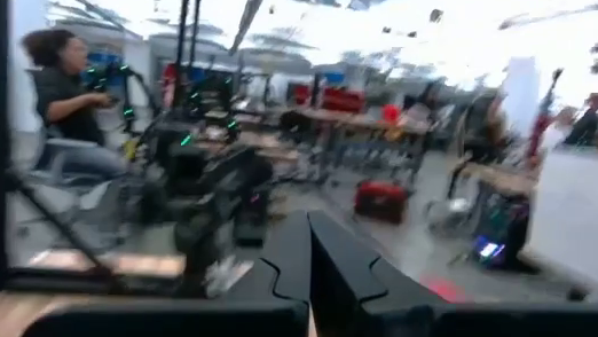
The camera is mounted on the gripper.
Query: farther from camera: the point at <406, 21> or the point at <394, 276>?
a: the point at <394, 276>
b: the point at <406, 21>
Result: b
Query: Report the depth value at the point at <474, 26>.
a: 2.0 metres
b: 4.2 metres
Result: b
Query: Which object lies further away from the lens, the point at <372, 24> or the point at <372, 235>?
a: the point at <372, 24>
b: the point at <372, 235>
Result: a
